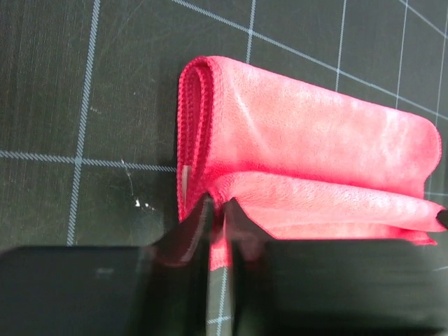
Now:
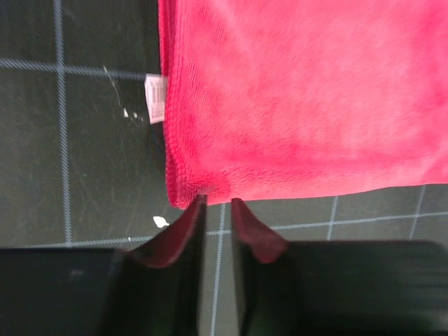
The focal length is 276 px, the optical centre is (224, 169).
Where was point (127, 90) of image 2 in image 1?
[141, 180]
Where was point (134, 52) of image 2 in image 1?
[151, 145]
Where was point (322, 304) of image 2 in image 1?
on the gripper
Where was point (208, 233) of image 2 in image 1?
[208, 322]
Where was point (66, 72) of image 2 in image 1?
[83, 163]
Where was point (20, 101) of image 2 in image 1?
[30, 193]
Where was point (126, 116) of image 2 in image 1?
[137, 205]
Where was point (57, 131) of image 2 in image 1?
[64, 224]
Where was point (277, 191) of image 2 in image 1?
hidden
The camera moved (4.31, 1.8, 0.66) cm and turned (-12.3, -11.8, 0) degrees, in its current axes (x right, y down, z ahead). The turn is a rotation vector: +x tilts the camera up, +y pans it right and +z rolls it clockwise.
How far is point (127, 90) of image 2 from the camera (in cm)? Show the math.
In image 1: (141, 180)
Lens distortion: small
With the camera's turn undone = (141, 180) rotated by (12.3, 11.8, 0) degrees = (200, 121)
Disparity in x = 200 − 127 = 73 px
Pixels from centre = 200 − 224 = -24 px
Depth = (focal length × move right − pixels from centre × move ahead) / disparity = (276 × 4.31 − (-24) × 0.66) / 73 = (1189.56 − (-15.84)) / 73 = 1205.4 / 73 = 16.5 cm
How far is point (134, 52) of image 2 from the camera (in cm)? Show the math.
In image 1: (151, 145)
Lens distortion: small
With the camera's turn undone = (151, 145) rotated by (12.3, 11.8, 0) degrees = (208, 85)
Disparity in x = 208 − 134 = 74 px
Pixels from centre = 208 − 224 = -16 px
Depth = (focal length × move right − pixels from centre × move ahead) / disparity = (276 × 4.31 − (-16) × 0.66) / 74 = (1189.56 − (-10.56)) / 74 = 1200.12 / 74 = 16.2 cm
